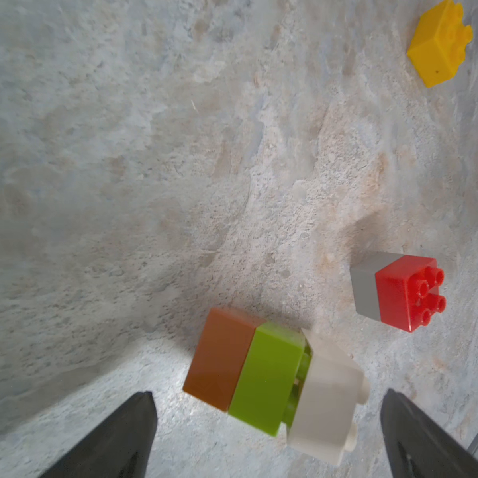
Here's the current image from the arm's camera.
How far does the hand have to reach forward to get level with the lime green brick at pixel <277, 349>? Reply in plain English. The remaining forward travel before the fingers are even with the lime green brick at pixel <277, 349> is 0.010 metres.
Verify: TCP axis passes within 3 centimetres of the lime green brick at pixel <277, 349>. yes
